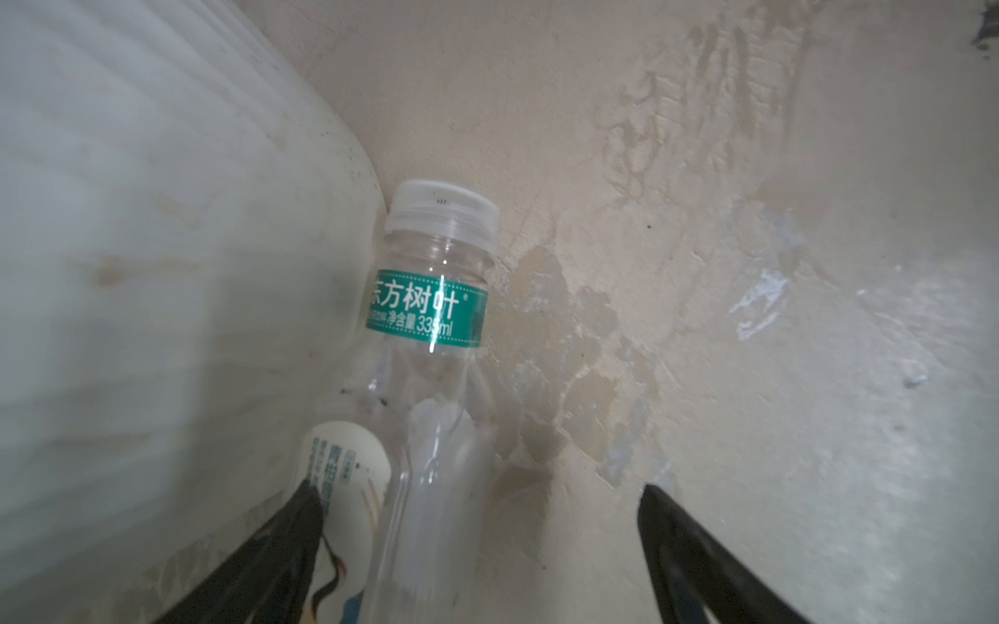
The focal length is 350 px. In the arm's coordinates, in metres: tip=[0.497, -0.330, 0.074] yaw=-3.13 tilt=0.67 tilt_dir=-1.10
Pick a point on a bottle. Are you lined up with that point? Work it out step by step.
Bottle: pixel (372, 575)
Where the gripper would land if lowered straight down: (518, 451)
Gap right in the picture ≈ -0.022 m
Gap up in the picture ≈ -0.013 m
Picture right, in the arm's axes = (cos(yaw), sin(yaw)) = (cos(-3.13), sin(-3.13)) = (-1.000, -0.012)
Picture up, in the arm's axes = (-sin(yaw), cos(yaw)) = (0.012, -1.000)
Move = gap right · picture right + gap up · picture up = -0.022 · (-1.000, -0.012) + (-0.013) · (0.012, -1.000) = (0.022, 0.013) m
Goal = tip + move = (0.497, -0.330) + (0.022, 0.013) = (0.519, -0.317) m
Distance to move = √(0.022² + 0.013²) = 0.026 m
Lined up (within 0.02 m)? 0.026 ≥ 0.02, so no
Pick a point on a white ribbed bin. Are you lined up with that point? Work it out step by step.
White ribbed bin: pixel (192, 204)
Where the gripper would land if lowered straight down: (518, 451)
Gap right in the picture ≈ -0.038 m
Gap up in the picture ≈ 0.063 m
Picture right, in the arm's axes = (cos(yaw), sin(yaw)) = (cos(-3.13), sin(-3.13)) = (-1.000, -0.012)
Picture up, in the arm's axes = (-sin(yaw), cos(yaw)) = (0.012, -1.000)
Move = gap right · picture right + gap up · picture up = -0.038 · (-1.000, -0.012) + 0.063 · (0.012, -1.000) = (0.039, -0.063) m
Goal = tip + move = (0.497, -0.330) + (0.039, -0.063) = (0.536, -0.393) m
Distance to move = √(0.039² + (-0.063)²) = 0.074 m
Lined up (within 0.02 m)? 0.074 ≥ 0.02, so no
